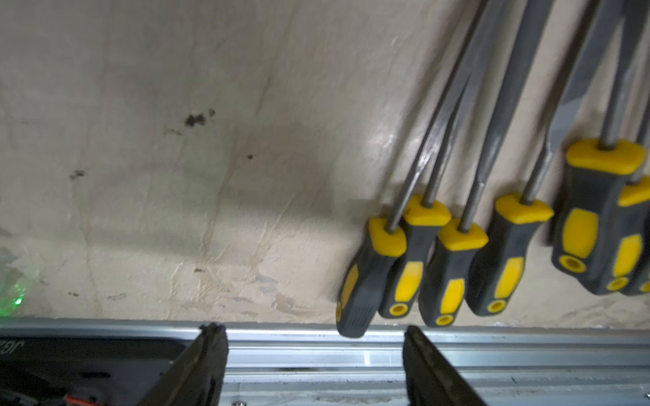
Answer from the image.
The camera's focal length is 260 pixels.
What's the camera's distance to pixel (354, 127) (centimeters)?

8.3 centimeters, roughly.

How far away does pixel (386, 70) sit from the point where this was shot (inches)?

Pixel (386, 70) sits about 2.9 inches away.

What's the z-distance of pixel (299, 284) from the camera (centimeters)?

Maybe 12.4 centimeters.

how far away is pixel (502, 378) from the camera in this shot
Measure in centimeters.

Close to 20.4 centimeters.

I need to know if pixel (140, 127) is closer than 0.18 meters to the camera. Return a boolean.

true

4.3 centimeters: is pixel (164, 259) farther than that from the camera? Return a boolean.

true

